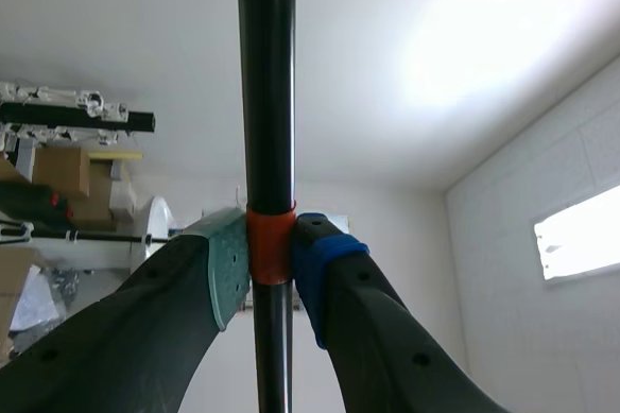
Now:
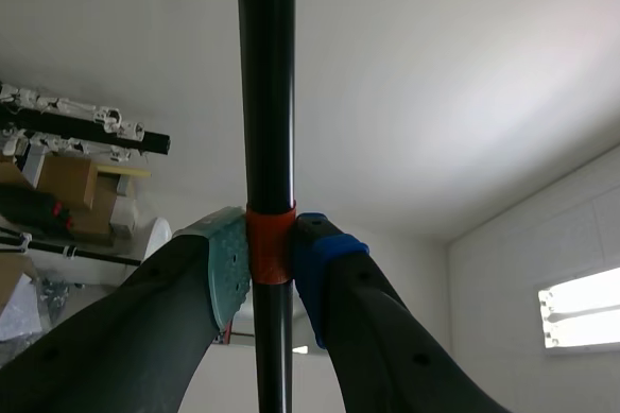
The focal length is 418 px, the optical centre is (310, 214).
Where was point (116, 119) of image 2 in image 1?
[98, 102]
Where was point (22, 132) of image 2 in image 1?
[9, 126]
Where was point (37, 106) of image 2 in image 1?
[18, 98]
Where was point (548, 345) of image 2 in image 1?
[547, 276]
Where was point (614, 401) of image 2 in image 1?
[611, 320]
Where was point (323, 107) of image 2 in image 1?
[301, 66]
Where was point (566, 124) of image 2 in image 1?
[546, 54]
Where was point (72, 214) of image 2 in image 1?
[71, 204]
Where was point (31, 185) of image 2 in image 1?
[26, 179]
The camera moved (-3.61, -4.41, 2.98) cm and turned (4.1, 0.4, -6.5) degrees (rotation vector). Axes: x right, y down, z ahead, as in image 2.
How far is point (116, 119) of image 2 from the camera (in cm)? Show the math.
Same point in image 1: (98, 102)
Lens distortion: small
Corrected for the turn = (98, 102) rotated by (-4.1, -0.4, 6.5) degrees = (110, 110)
Parallax in y = 110 − 119 = -9 px, too small to triangulate
Depth ≈ 155.2 cm
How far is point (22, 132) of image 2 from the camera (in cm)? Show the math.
Same point in image 1: (9, 126)
Lens distortion: small
Corrected for the turn = (9, 126) rotated by (-4.1, -0.4, 6.5) degrees = (19, 123)
Parallax in y = 123 − 132 = -9 px, too small to triangulate
Depth ≈ 166.7 cm
